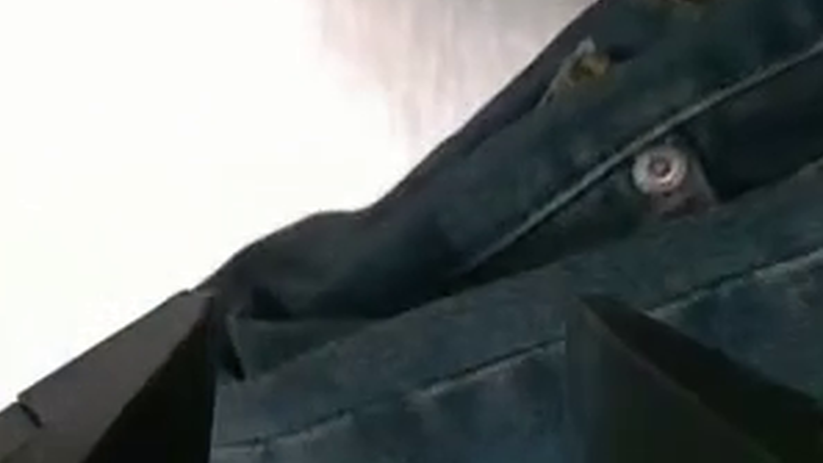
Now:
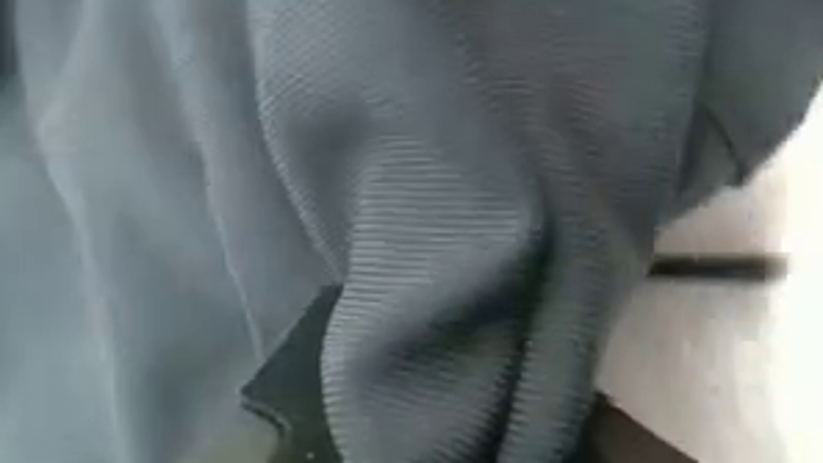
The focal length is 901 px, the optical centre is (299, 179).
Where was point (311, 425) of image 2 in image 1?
on the gripper
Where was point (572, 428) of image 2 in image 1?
on the gripper
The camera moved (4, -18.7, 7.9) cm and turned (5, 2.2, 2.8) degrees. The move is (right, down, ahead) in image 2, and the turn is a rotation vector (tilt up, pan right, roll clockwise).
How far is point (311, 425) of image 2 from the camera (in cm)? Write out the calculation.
In image 1: it moves with the camera, so can't triangulate
Depth by eye ≈ 7.0 cm
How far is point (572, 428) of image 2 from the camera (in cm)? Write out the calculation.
In image 1: it moves with the camera, so can't triangulate
Depth by eye ≈ 7.0 cm
